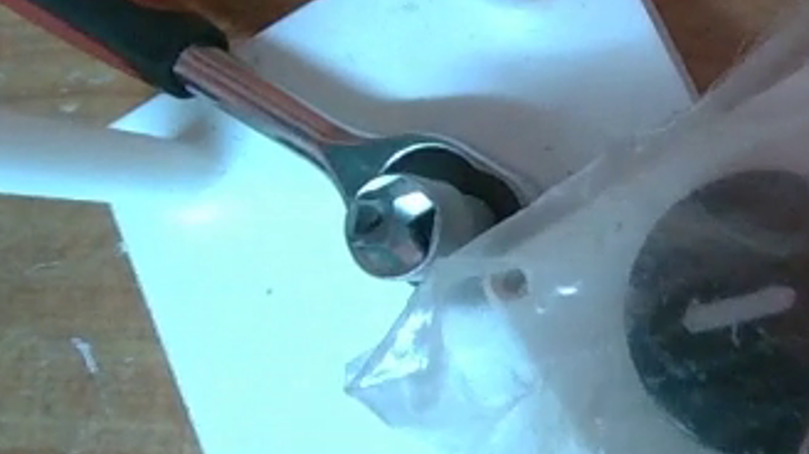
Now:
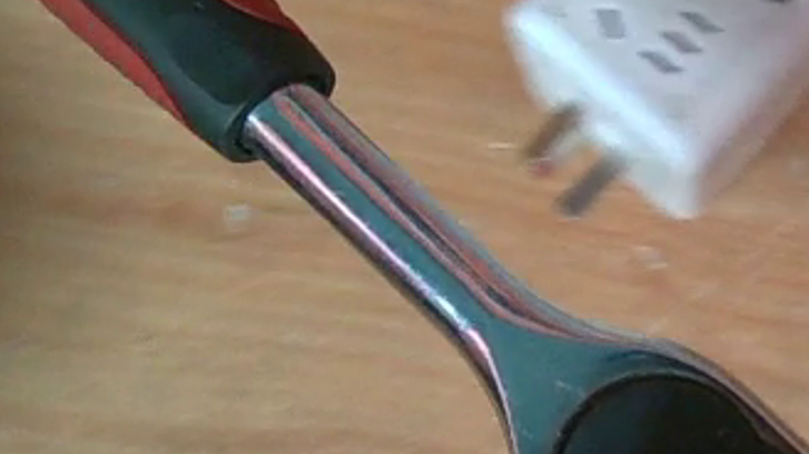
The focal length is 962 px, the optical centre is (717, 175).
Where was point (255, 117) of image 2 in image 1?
moved
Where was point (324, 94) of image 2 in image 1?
on the gripper
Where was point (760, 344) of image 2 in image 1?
out of view
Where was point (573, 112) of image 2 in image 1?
out of view
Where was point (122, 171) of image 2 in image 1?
out of view
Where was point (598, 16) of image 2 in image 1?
out of view
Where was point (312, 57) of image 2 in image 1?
on the gripper
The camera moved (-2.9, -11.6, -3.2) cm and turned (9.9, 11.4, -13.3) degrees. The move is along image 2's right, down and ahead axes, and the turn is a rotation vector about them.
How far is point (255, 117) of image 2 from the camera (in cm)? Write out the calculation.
Match in image 1: it moved, so can't triangulate
Estimated depth ≈ 10.9 cm
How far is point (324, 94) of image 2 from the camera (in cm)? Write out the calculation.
Match in image 1: it moves with the camera, so can't triangulate
Estimated depth ≈ 11.5 cm
